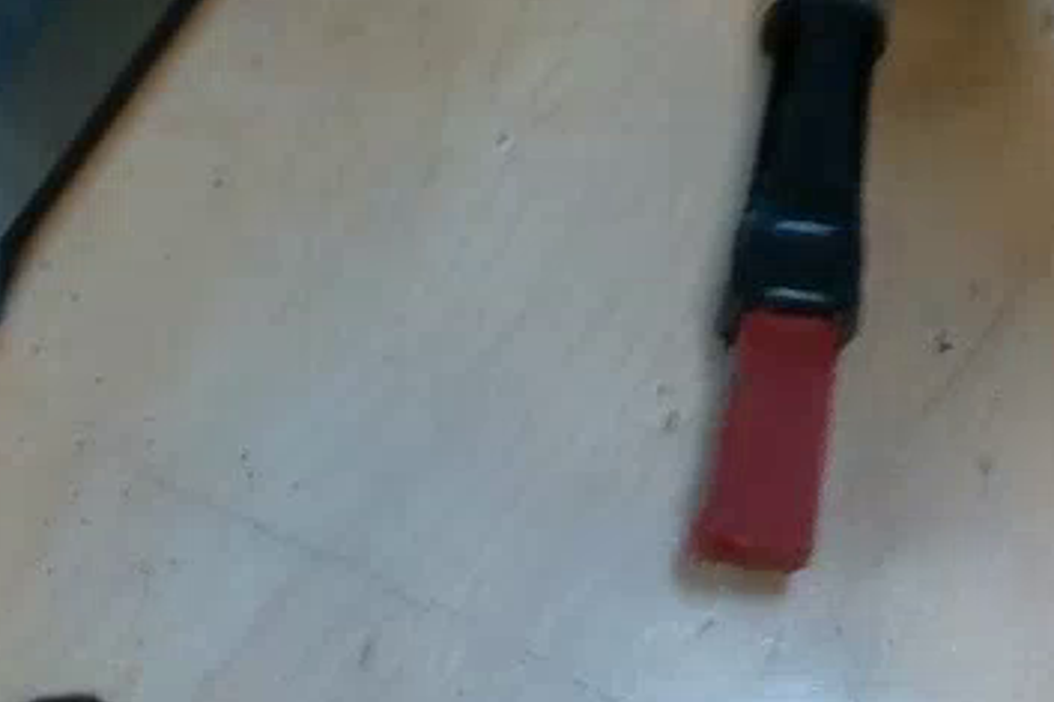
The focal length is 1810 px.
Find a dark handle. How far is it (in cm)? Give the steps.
Location: (801, 225)
Endpoints: (756, 163), (860, 173)
Size in the image = sqrt((860 - 756)^2 + (173 - 163)^2) = 104 px
Real size ≈ 2.0 cm
Distance = focal length * real size / size in the image = 1810 * 2.0 / 104 = 34.8 cm
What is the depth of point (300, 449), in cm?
35.4
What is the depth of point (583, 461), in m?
0.354
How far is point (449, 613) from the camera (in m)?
0.344
